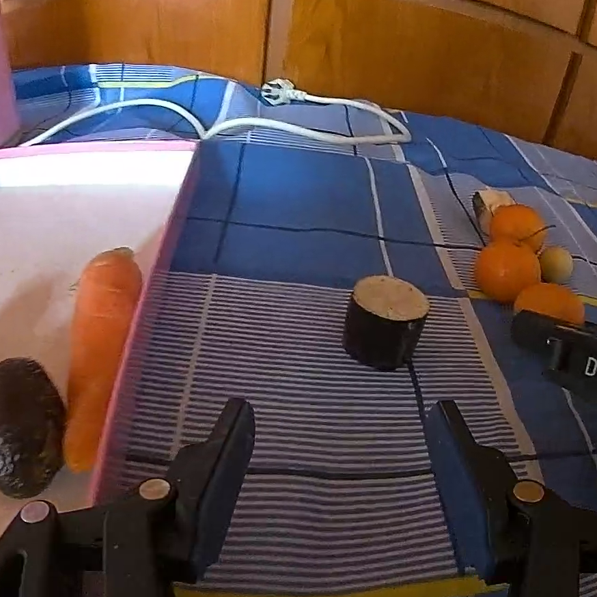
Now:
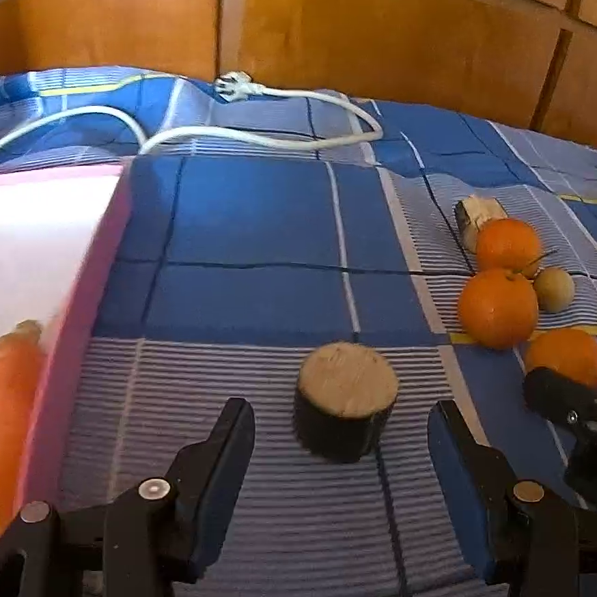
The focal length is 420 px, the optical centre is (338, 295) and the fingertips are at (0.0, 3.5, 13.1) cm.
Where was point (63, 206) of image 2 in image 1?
[139, 171]
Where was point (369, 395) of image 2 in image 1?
[406, 309]
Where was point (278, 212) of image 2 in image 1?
[325, 191]
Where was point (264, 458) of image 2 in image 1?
[318, 362]
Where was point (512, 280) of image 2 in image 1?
[519, 246]
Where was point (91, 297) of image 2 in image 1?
[172, 240]
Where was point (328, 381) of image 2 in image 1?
[374, 298]
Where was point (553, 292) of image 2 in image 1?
[554, 263]
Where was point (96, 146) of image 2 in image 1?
[162, 129]
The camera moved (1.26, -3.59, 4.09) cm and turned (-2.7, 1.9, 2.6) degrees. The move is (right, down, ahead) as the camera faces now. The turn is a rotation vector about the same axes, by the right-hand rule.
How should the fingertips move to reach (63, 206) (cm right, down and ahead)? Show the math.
In image 1: (139, 171)
Lens distortion: too large to triangulate
Depth by eye ≈ 20.4 cm
Right of the camera ≈ -16.2 cm
Down from the camera ≈ -5.2 cm
Offset = (right, down, depth) − fingertips = (-16.2, -5.2, 20.4) − (0.0, 3.5, 13.1) = (-16.2, -8.7, 7.3) cm
Is that point where the fingertips would close? no
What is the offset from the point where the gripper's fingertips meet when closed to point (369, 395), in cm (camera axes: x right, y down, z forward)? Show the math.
In image 1: (406, 309)
Lens distortion: small
With the camera's turn undone = (406, 309) rotated by (2.7, -1.9, -2.6) degrees = (392, 286)
Shift in y = 286 − 395 = -109 px
Pixels from centre = 286 − 295 = -9 px
Depth = (focal length × move down − pixels from centre × move ahead) ÷ shift = (420 × (-3.59) − (-9) × 4.09) ÷ (-109) = (-1507.8 − (-36.81)) ÷ (-109) = -1470.99 ÷ (-109) = 13.5 cm
Right of the camera = (x − centre x) × depth ÷ focal length = (369 − 338) × 13.5 ÷ 420 = 1.0 cm
Down from the camera = (y − centre y) × depth ÷ focal length = (395 − 295) × 13.5 ÷ 420 = 3.2 cm
Offset = (right, down, depth) − fingertips = (1.0, 3.2, 13.5) − (0.0, 3.5, 13.1) = (1.0, -0.3, 0.4) cm
Is that point where the fingertips would close? yes
